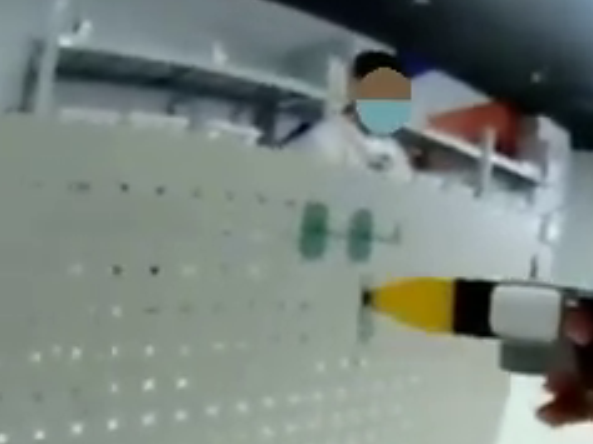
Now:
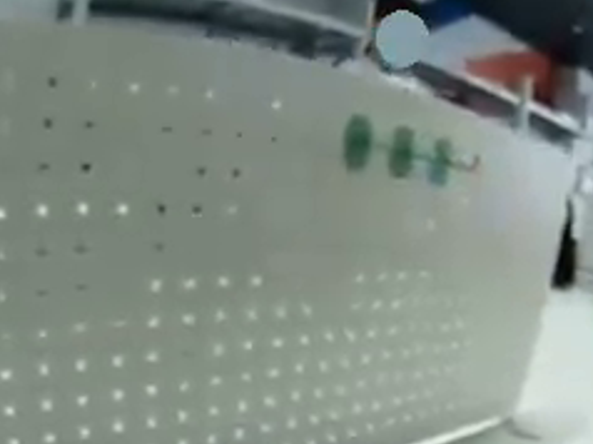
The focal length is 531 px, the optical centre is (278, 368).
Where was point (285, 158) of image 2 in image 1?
[241, 249]
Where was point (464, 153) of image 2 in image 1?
[423, 229]
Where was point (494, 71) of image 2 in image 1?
[456, 125]
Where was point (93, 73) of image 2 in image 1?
[43, 169]
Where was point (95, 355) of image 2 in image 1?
out of view
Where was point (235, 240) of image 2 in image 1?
[193, 336]
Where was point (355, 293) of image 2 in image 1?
[317, 380]
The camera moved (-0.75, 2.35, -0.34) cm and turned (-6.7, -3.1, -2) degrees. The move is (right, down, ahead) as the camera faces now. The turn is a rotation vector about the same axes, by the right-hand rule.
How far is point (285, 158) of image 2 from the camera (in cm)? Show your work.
Match in image 1: (241, 249)
Lens distortion: too large to triangulate
Estimated depth ≈ 35.7 cm
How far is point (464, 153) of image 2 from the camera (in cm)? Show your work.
Match in image 1: (423, 229)
Lens distortion: too large to triangulate
Estimated depth ≈ 45.2 cm
